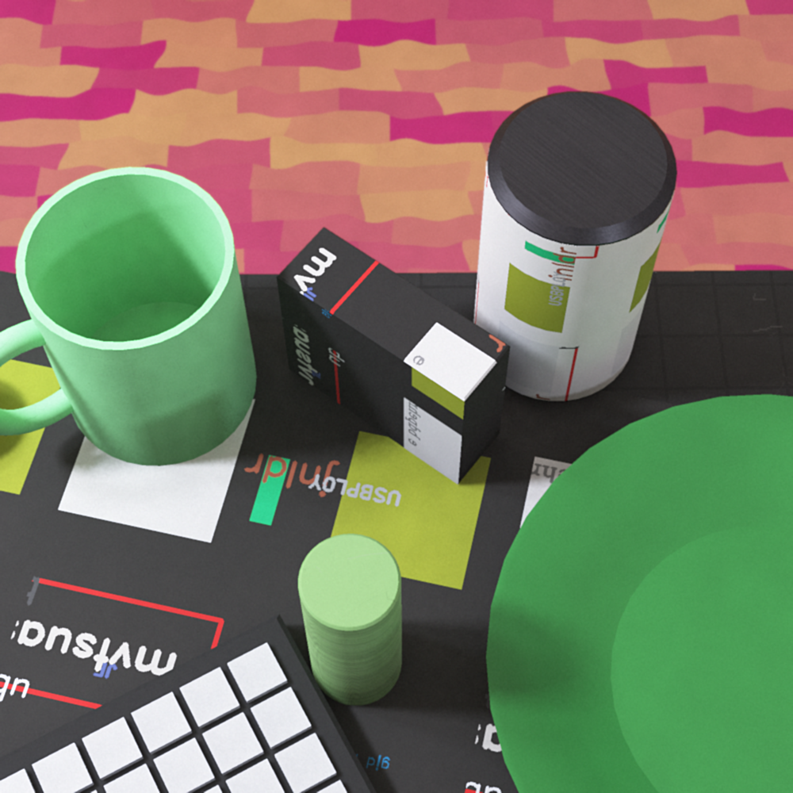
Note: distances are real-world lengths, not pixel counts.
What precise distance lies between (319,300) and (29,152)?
103.1 cm

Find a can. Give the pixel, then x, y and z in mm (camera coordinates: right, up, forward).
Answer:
[571, 239], at (59, 53, 510)

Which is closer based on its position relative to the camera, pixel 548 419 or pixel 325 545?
pixel 325 545

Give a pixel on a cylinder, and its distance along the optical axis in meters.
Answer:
(352,617), 0.484 meters

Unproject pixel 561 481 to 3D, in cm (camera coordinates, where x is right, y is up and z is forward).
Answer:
(6.3, -3.2, 57.3)

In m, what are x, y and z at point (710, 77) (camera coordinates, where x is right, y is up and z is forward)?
(0.322, 0.327, 1.548)

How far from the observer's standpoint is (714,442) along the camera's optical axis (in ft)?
1.927

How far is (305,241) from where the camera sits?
1456mm

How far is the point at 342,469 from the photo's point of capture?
0.602 metres

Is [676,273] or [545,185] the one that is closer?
[545,185]

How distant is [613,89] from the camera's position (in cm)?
154.1

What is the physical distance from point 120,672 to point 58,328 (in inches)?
5.24

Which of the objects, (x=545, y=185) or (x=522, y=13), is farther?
(x=522, y=13)

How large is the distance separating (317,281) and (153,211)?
71mm

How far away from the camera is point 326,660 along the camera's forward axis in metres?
0.518

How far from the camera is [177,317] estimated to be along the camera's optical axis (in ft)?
2.069

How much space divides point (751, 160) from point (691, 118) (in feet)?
0.247

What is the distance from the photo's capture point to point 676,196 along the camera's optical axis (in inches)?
58.21

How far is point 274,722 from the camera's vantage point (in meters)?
0.537
